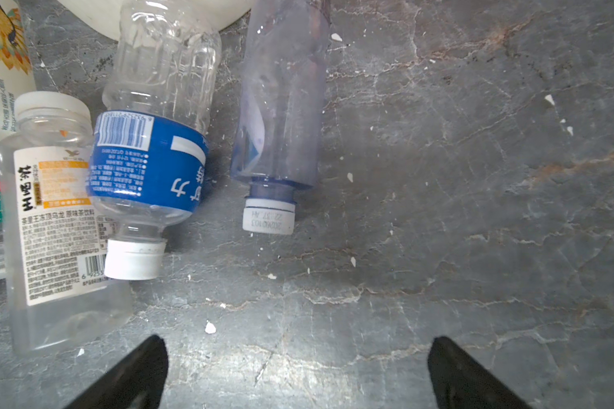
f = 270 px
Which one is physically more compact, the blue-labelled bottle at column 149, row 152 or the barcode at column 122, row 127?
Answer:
barcode
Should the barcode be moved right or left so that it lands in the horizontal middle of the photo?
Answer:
right
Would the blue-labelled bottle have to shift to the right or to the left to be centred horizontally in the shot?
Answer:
right
